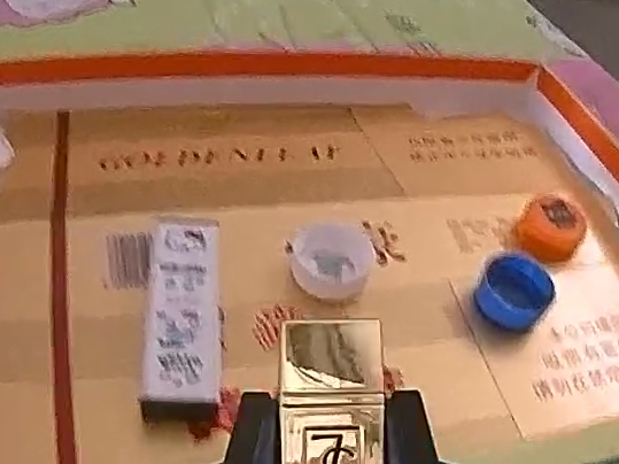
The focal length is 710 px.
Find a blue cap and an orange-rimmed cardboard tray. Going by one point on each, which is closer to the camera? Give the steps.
Blue cap: pixel (517, 291), depth ≈ 27.6 cm
Orange-rimmed cardboard tray: pixel (39, 457), depth ≈ 19.4 cm
Depths: 19.4 < 27.6
Closer to the camera: orange-rimmed cardboard tray
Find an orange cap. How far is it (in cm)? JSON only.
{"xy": [549, 229], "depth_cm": 29.6}
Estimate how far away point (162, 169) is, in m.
0.30
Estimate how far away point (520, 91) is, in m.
0.39
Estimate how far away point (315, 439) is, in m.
0.11
